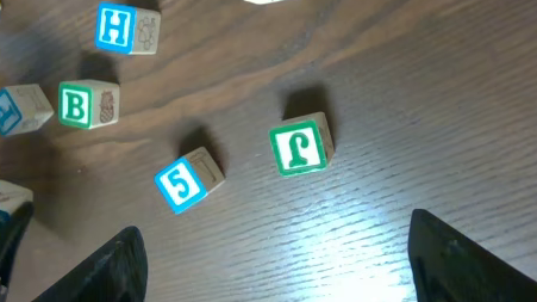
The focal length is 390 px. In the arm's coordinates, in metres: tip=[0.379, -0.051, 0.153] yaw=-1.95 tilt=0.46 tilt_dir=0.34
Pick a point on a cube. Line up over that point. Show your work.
Cube: pixel (300, 139)
Spot straight below the gripper: (343, 142)
Error right in the image: about -0.021 m
Error up in the image: about 0.006 m
Image right, in the arm's axes = (cos(yaw), sin(yaw)) = (cos(-1.95), sin(-1.95)) = (-0.370, -0.929)
Image up, in the arm's axes = (-sin(yaw), cos(yaw)) = (0.929, -0.370)
Move = error right * image right + error up * image up = -0.021 * (-0.370, -0.929) + 0.006 * (0.929, -0.370) = (0.013, 0.017) m
Goal = tip + move = (0.379, -0.051) + (0.013, 0.017) = (0.392, -0.034) m
Length of the move = sqrt(0.013^2 + 0.017^2) = 0.021 m
Lined up before the move (within 0.02 m)? 0.021 >= 0.02, so no
